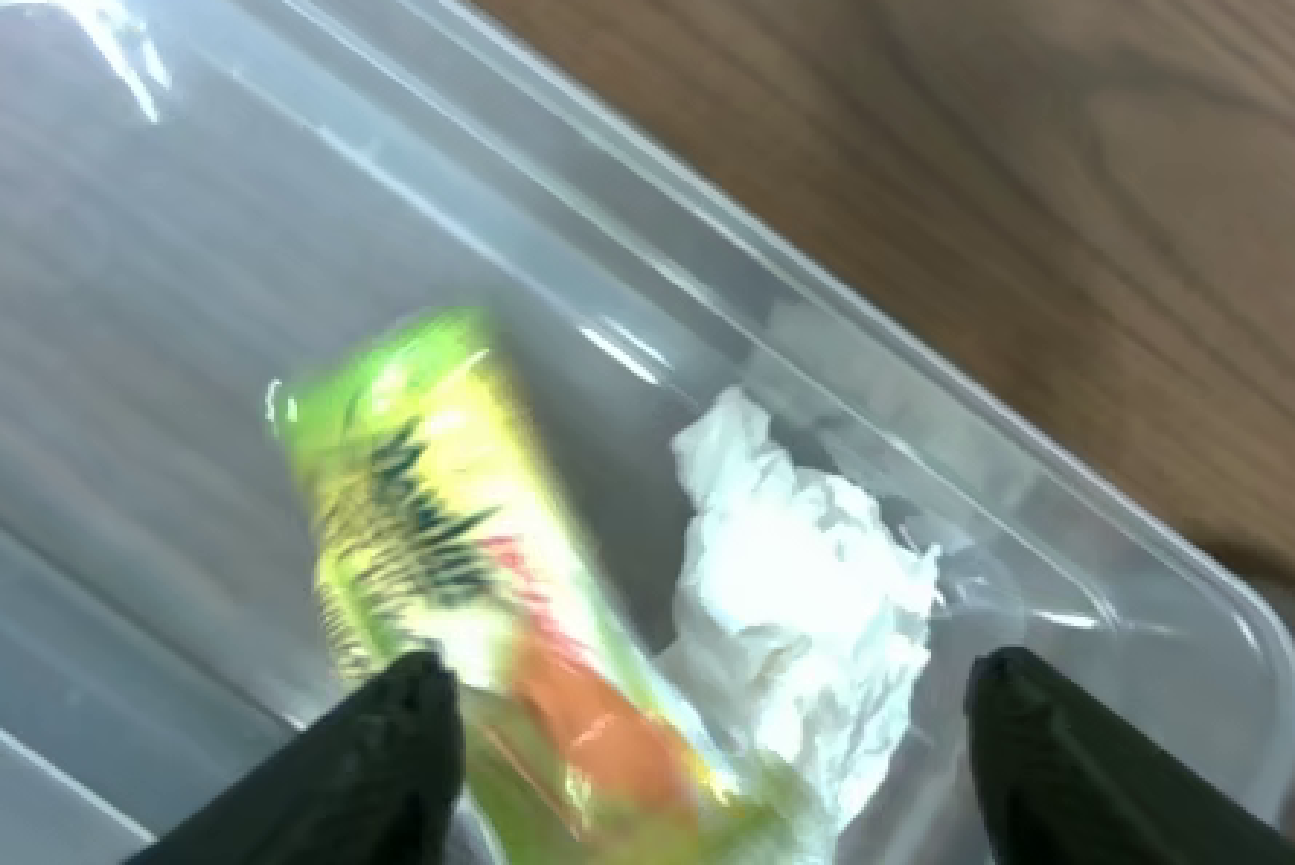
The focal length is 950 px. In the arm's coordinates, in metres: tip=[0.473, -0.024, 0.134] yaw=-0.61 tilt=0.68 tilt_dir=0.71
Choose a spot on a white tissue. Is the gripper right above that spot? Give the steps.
White tissue: at (752, 613)
Where the gripper would land: (587, 615)
Error right in the image ≈ 0.029 m
Error up in the image ≈ 0.003 m
Image right, in the arm's axes = (cos(yaw), sin(yaw)) = (cos(-0.61), sin(-0.61)) = (0.820, -0.573)
Image up, in the arm's axes = (-sin(yaw), cos(yaw)) = (0.573, 0.820)
Move = error right · image right + error up · image up = 0.029 · (0.820, -0.573) + 0.003 · (0.573, 0.820) = (0.025, -0.014) m
Target = tip + move = (0.473, -0.024) + (0.025, -0.014) = (0.498, -0.038) m
Distance to move = √(0.025² + (-0.014)²) = 0.029 m
Lined up (within 0.02 m)? 0.029 ≥ 0.02, so no
